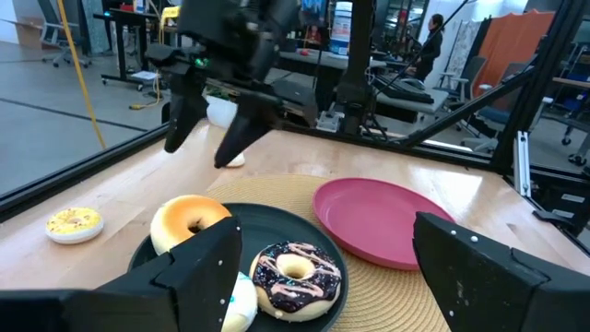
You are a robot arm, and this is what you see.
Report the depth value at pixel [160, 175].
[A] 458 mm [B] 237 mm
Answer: A
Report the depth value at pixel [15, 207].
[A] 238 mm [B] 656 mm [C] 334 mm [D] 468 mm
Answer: C
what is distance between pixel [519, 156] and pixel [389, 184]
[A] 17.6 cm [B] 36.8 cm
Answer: B
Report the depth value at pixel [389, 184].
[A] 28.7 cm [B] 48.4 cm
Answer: B
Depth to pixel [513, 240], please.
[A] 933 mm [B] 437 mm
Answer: B
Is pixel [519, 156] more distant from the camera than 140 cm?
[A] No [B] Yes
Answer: A
